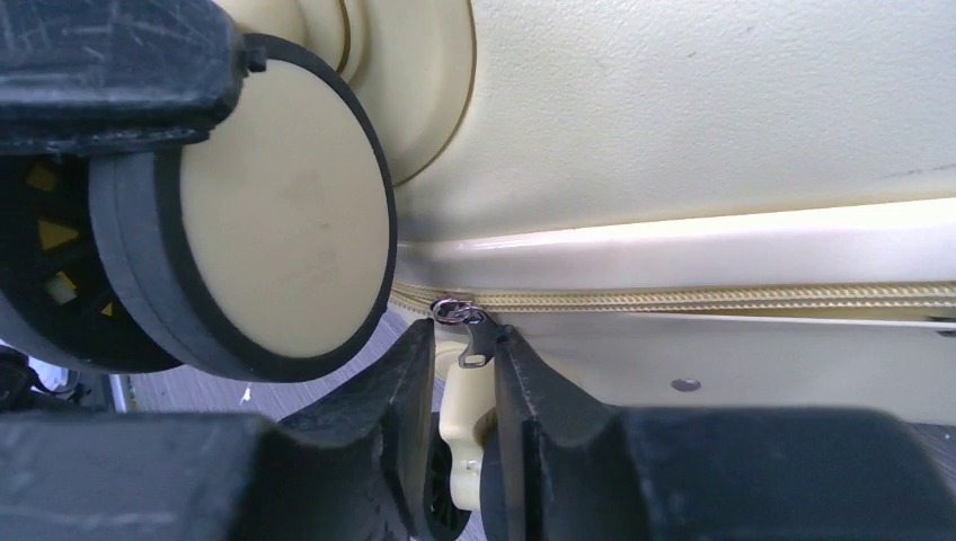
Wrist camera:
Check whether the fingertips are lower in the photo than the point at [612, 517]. No.
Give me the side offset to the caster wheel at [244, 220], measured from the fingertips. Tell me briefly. About 3.1cm to the left.
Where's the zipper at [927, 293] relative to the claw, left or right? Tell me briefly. Right, no doubt.
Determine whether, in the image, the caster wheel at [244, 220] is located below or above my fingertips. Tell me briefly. The caster wheel at [244, 220] appears above the fingertips in the image.
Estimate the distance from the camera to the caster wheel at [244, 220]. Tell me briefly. Roughly 7.1cm from the viewpoint.
